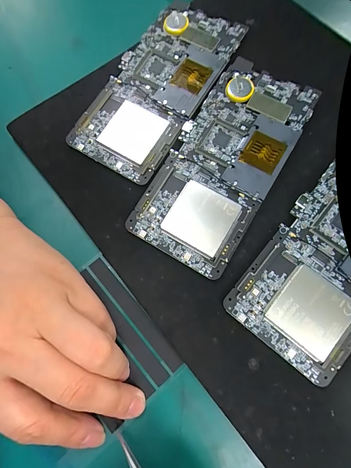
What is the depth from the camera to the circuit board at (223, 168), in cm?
17.9
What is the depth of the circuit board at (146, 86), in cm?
19.6
